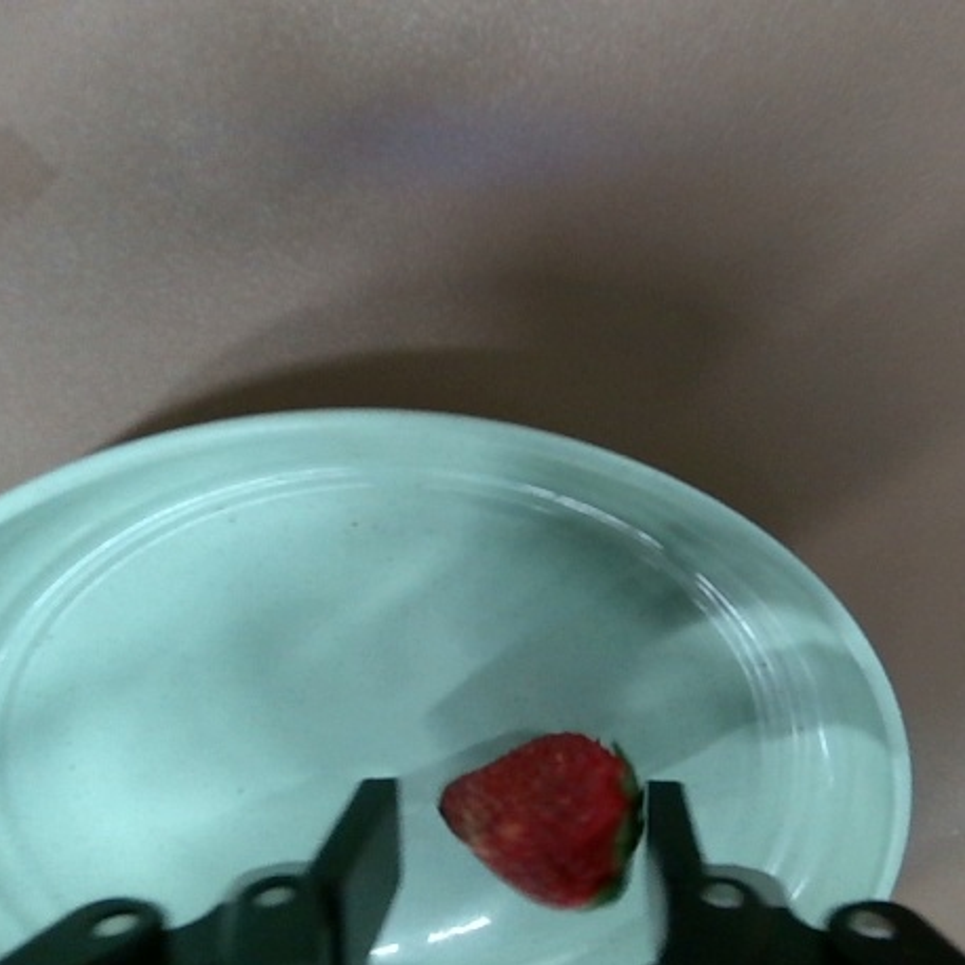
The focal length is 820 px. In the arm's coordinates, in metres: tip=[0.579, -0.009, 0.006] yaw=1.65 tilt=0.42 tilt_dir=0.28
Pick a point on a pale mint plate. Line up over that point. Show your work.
Pale mint plate: pixel (159, 654)
Spot straight below the gripper: (519, 823)
Error right in the picture ≈ -0.064 m
Error up in the picture ≈ 0.040 m
Picture right, in the arm's axes = (cos(yaw), sin(yaw)) = (cos(1.65), sin(1.65)) = (-0.079, 0.997)
Picture up, in the arm's axes = (-sin(yaw), cos(yaw)) = (-0.997, -0.079)
Move = error right × picture right + error up × picture up = -0.064 × (-0.079, 0.997) + 0.040 × (-0.997, -0.079) = (-0.035, -0.067) m
Goal = tip + move = (0.579, -0.009) + (-0.035, -0.067) = (0.544, -0.076) m
Length of the move = √((-0.035)² + (-0.067)²) = 0.076 m
Lined up before the move (within 0.02 m)? 0.076 ≥ 0.02, so no
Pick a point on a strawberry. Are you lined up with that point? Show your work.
Strawberry: pixel (548, 816)
Spot straight below the gripper: (519, 823)
Error right in the picture ≈ 0.006 m
Error up in the picture ≈ 0.016 m
Picture right, in the arm's axes = (cos(yaw), sin(yaw)) = (cos(1.65), sin(1.65)) = (-0.079, 0.997)
Picture up, in the arm's axes = (-sin(yaw), cos(yaw)) = (-0.997, -0.079)
Move = error right × picture right + error up × picture up = 0.006 × (-0.079, 0.997) + 0.016 × (-0.997, -0.079) = (-0.016, 0.005) m
Goal = tip + move = (0.579, -0.009) + (-0.016, 0.005) = (0.563, -0.004) m
Length of the move = √((-0.016)² + 0.005²) = 0.017 m
Lined up (within 0.02 m)? 0.017 < 0.02, so yes
